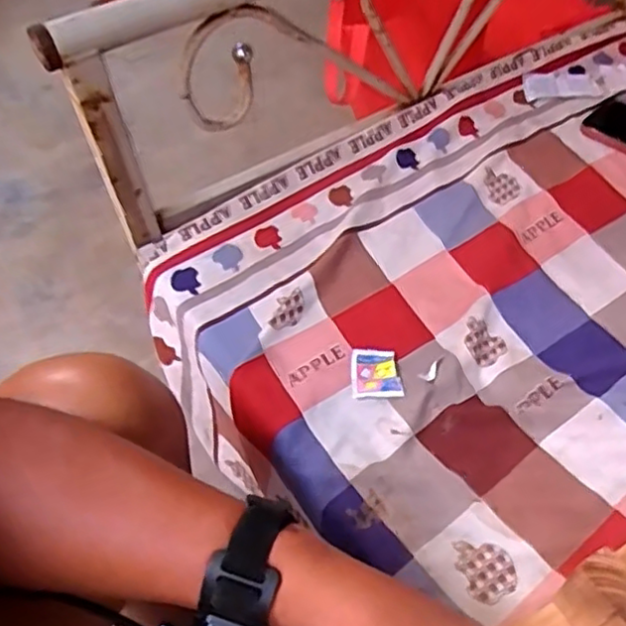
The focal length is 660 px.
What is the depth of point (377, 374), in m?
0.585
